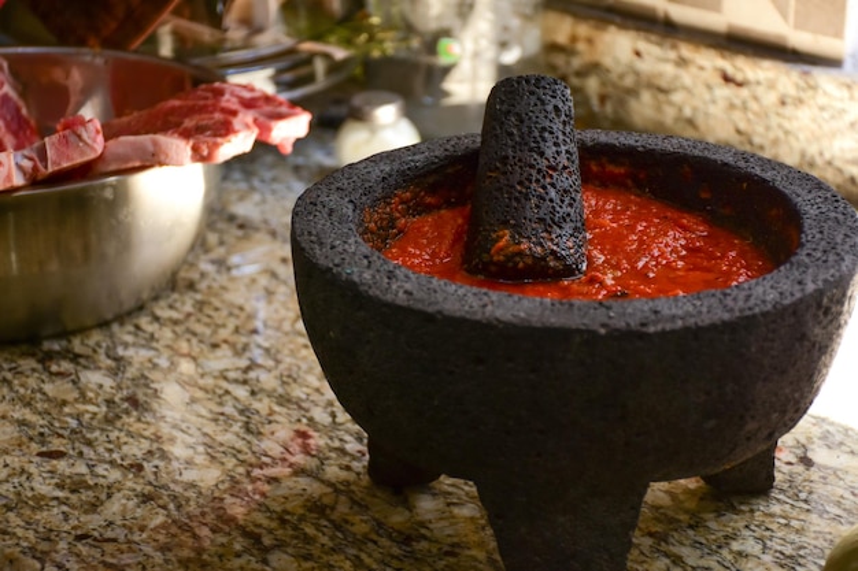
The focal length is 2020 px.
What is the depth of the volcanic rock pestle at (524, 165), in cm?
78.4
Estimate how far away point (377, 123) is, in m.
1.130
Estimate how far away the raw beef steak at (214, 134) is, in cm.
95.5
